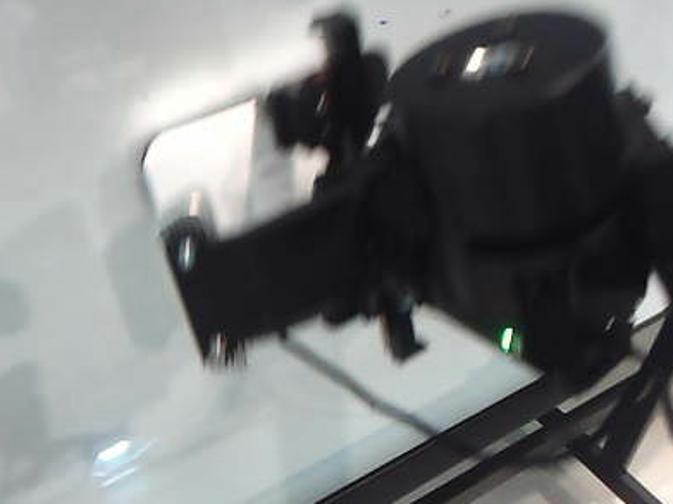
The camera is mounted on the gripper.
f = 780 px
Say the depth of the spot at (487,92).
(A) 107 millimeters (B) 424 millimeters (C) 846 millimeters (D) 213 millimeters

(D) 213 millimeters

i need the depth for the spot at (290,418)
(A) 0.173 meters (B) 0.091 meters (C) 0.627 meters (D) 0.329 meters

(C) 0.627 meters

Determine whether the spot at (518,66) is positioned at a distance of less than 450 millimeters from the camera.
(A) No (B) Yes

(B) Yes

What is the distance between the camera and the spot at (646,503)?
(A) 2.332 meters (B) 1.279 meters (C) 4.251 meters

(B) 1.279 meters

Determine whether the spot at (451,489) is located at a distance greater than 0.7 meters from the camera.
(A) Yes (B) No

(A) Yes

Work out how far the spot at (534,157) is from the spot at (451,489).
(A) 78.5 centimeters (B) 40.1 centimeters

(A) 78.5 centimeters

